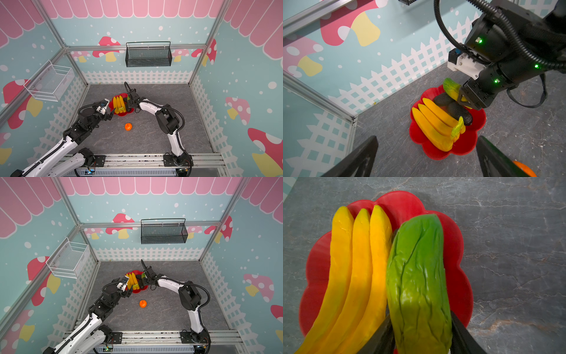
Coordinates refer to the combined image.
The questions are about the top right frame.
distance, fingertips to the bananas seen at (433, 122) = 25.5 centimeters
